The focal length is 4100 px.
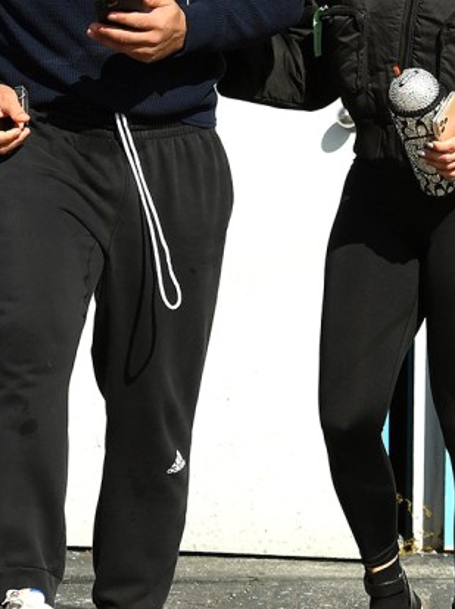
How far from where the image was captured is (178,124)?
8321 millimetres

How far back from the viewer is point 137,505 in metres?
8.44

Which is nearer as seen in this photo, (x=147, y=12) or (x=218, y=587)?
(x=147, y=12)

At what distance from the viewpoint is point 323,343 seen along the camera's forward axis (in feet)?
27.9

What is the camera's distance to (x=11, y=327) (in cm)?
794

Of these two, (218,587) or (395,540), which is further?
(218,587)

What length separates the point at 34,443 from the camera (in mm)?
7933

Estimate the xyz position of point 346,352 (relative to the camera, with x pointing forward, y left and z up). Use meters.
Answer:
(8.40, -0.24, -0.10)

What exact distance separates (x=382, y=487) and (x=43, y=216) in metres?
1.04

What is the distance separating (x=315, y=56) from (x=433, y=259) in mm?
583

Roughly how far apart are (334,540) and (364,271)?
4000 mm

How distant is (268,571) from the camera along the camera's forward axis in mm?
11928

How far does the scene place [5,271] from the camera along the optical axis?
26.1 ft

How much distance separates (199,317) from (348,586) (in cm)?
329

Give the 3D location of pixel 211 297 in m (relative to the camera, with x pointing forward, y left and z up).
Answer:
(8.44, 0.03, 0.01)

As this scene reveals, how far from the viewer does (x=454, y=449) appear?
8.46 m

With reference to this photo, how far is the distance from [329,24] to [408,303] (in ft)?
1.98

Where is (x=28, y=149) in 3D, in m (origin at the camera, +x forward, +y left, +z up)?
(8.11, 0.39, 0.31)

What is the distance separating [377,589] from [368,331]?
0.57m

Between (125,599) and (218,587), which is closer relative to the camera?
(125,599)

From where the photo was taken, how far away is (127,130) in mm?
8159
